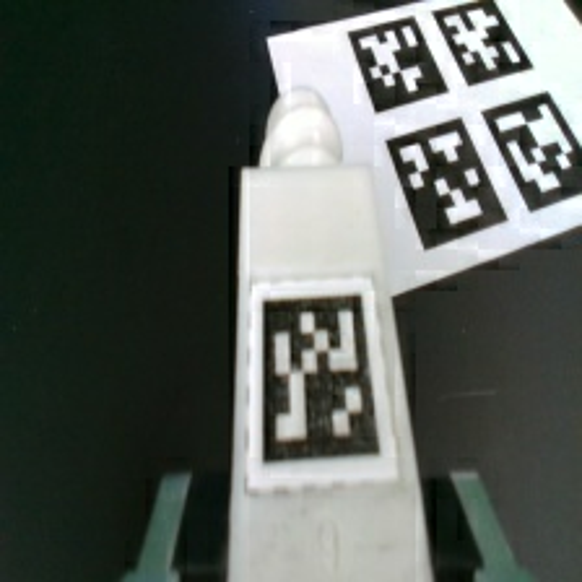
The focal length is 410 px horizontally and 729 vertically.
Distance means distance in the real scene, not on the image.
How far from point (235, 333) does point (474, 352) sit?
0.106 m

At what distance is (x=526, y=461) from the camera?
0.165 m

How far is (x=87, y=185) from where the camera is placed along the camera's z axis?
216 millimetres

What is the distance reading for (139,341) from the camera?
18.1 centimetres

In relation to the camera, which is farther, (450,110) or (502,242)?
(450,110)

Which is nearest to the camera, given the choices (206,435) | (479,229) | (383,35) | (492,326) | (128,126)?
(206,435)

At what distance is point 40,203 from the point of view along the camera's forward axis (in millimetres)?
211

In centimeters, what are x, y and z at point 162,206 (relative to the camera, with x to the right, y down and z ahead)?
(-6.8, -2.3, 21.1)

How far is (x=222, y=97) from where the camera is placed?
245 millimetres

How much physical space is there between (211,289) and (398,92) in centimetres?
13.5

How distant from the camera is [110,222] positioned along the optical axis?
0.207 metres

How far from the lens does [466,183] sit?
0.221 metres

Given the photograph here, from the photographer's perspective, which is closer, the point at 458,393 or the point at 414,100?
the point at 458,393

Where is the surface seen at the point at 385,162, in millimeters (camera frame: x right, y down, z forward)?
(50, -38, 227)

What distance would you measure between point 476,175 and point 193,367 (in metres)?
0.159

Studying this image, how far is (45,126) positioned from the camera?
0.232 metres

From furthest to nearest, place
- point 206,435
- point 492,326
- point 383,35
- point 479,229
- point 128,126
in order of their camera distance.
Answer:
1. point 383,35
2. point 128,126
3. point 479,229
4. point 492,326
5. point 206,435

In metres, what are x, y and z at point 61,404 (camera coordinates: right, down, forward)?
(-0.096, 0.027, 0.170)

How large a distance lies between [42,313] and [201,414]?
8.0 cm

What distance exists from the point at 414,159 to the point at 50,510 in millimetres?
194

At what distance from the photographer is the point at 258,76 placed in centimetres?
25.3

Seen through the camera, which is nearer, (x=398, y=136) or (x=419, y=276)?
(x=419, y=276)

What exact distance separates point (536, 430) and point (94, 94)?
250 mm
